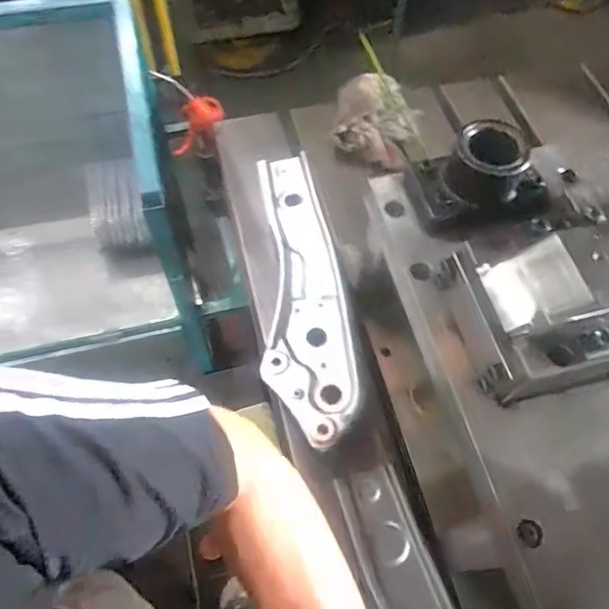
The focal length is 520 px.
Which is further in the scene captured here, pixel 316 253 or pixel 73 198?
pixel 73 198

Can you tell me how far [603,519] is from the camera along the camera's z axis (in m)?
0.419

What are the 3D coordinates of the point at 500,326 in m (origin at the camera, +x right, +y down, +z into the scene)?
(0.158, 0.018, 0.418)

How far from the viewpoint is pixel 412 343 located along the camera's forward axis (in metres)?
0.645

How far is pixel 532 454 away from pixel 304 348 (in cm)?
28.4

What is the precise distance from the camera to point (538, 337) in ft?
1.310

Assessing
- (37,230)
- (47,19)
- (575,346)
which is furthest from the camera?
(37,230)

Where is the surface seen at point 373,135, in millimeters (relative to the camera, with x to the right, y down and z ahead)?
(114, -277, 849)

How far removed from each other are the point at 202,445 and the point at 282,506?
2.80 inches

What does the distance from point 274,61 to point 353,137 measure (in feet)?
5.277

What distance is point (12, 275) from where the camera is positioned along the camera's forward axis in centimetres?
126.2

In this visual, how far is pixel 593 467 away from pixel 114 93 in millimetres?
1320

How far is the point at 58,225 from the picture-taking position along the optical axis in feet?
4.167

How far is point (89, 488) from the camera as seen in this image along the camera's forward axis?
0.243m

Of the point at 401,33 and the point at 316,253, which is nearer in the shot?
the point at 316,253

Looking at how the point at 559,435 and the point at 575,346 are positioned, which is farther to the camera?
the point at 559,435

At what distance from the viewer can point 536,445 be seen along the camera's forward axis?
44.7 centimetres

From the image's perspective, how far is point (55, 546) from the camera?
0.234 meters

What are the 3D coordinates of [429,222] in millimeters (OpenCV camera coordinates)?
(123, -81, 510)

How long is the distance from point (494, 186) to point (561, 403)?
0.695 ft

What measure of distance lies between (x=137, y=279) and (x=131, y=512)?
102.8cm

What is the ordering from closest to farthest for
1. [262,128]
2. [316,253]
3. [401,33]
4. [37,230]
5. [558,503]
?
[558,503] < [316,253] < [262,128] < [37,230] < [401,33]

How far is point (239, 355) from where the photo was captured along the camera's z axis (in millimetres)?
1263
